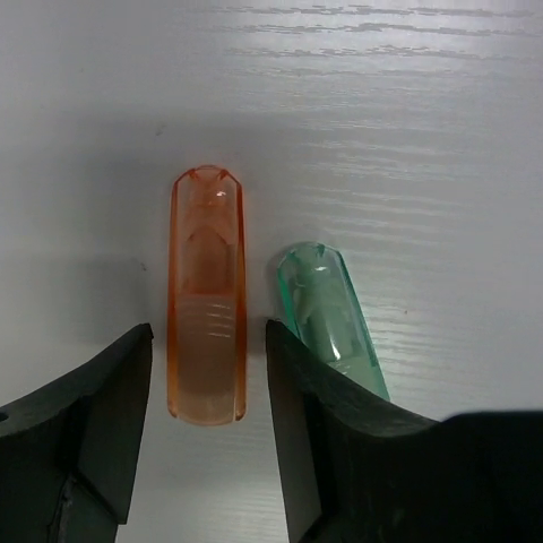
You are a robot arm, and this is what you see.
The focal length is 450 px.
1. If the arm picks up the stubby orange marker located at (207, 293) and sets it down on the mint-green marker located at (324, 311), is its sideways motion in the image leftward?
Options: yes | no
no
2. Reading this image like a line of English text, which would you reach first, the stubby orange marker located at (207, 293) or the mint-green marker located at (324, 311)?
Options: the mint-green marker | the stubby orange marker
the stubby orange marker
